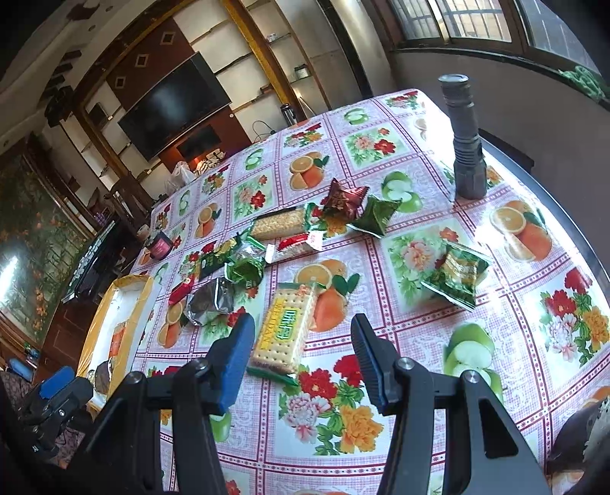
how much farther is pixel (482,190) compared to the green-and-gold pouch at (458,278)
[cm]

5.0 cm

how much farther is the dark red pyramid-shaped sweet at (343,198) compared to the green pyramid-shaped sweet at (378,215)
[cm]

4.2 cm

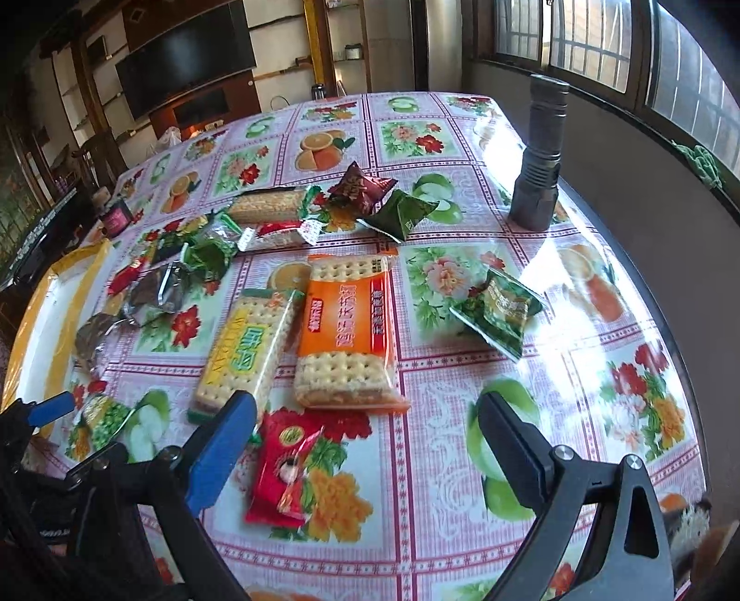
how much farther is pixel (272,423) compared to the red packet at (287,467)
[cm]

2.4 cm

how much farther is pixel (422,193) compared to the flashlight at (541,153)
[cm]

10.0 cm

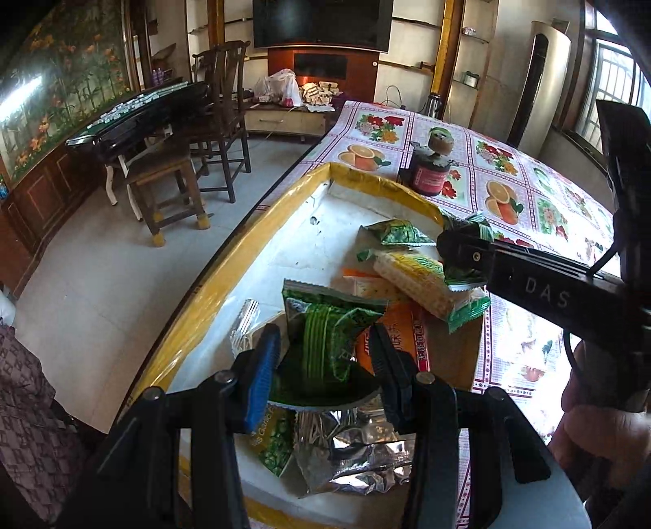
how much farther is pixel (416,286) compared to the silver foil packet at (354,456)
[cm]

6.6 cm

how much farther is the small green packet at (395,234) compared to the green snack packet at (326,338)
[cm]

11.3 cm

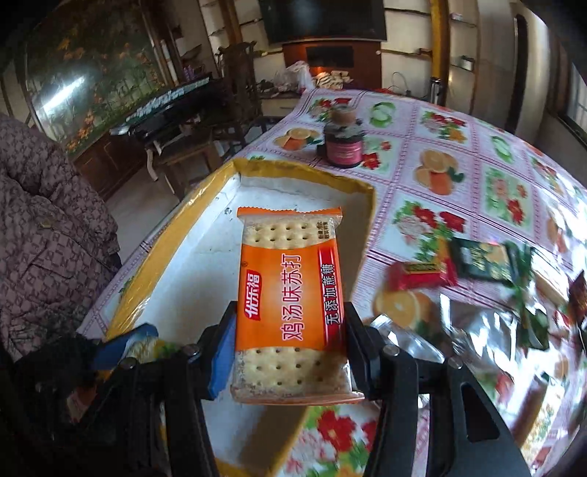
how much farther is the loose snacks at (477,264) compared to the orange cracker pack at (290,294)
[cm]

6.4 cm

